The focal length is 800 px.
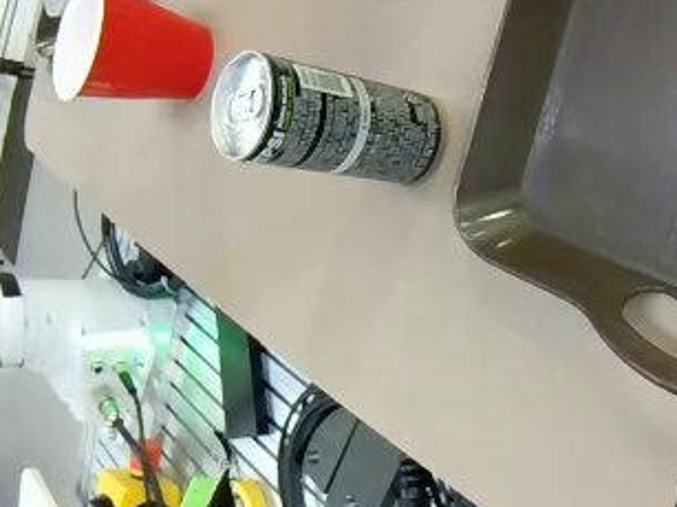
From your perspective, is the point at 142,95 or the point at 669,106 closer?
the point at 669,106

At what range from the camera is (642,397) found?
0.320 meters

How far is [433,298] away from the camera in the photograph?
1.384 feet

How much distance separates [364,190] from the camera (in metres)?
0.471

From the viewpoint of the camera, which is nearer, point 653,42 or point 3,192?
point 653,42

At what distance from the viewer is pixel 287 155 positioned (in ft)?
1.221

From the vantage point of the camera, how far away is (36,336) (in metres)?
0.910

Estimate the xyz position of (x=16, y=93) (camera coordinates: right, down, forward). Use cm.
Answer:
(-162.1, -78.7, 374.2)

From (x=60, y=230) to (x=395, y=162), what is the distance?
3130mm

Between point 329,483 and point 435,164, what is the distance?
1.213 ft

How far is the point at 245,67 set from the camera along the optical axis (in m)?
0.366

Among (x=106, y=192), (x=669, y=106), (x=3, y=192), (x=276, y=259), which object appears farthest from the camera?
(x=3, y=192)

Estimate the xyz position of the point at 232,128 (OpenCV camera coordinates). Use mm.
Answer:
(-50, -58, 370)

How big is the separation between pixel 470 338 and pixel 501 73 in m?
0.133

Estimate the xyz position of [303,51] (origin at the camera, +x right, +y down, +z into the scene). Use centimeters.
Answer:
(-2.6, -13.7, 53.4)

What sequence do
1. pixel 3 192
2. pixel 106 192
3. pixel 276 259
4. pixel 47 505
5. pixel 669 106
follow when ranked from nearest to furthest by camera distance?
1. pixel 669 106
2. pixel 276 259
3. pixel 106 192
4. pixel 47 505
5. pixel 3 192

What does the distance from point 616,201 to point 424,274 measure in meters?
0.125

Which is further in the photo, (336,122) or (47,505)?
(47,505)

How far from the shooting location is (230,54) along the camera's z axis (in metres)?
0.614

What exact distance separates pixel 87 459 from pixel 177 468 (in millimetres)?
309

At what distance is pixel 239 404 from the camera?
0.814 meters

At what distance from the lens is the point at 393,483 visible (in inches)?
24.71

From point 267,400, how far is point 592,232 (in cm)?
52.1
